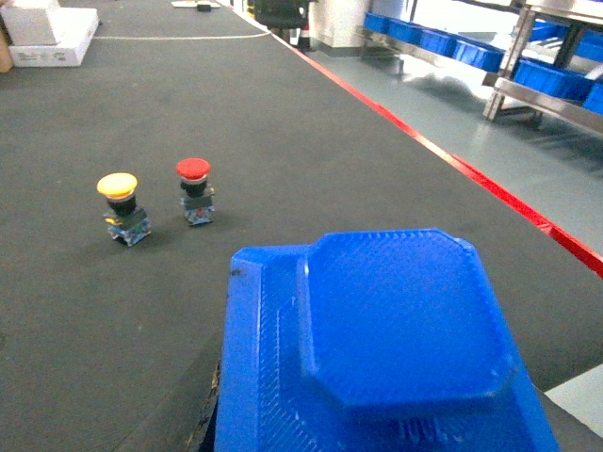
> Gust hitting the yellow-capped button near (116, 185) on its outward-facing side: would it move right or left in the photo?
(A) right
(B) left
A
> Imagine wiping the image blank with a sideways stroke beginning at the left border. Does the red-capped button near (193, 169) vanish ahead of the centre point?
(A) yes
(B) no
A
